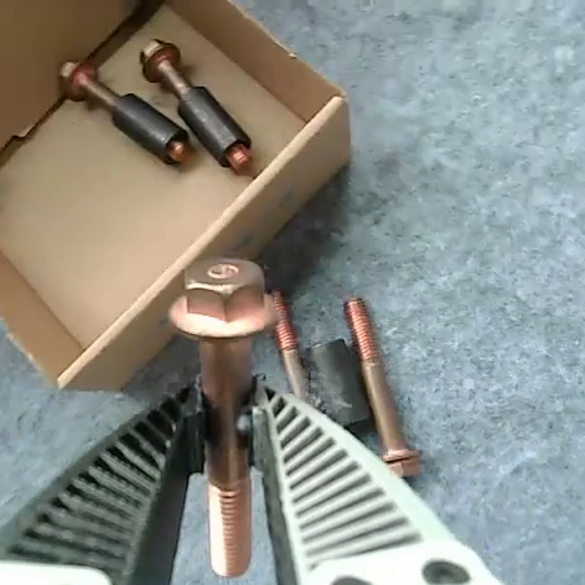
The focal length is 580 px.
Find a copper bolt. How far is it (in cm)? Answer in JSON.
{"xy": [220, 304], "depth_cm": 11.1}
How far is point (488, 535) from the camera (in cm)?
22.5
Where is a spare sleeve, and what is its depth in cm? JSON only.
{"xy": [337, 381], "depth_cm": 23.2}
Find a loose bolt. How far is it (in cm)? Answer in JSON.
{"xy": [373, 381], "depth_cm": 23.4}
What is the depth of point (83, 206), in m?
0.283
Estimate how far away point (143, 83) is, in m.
0.285
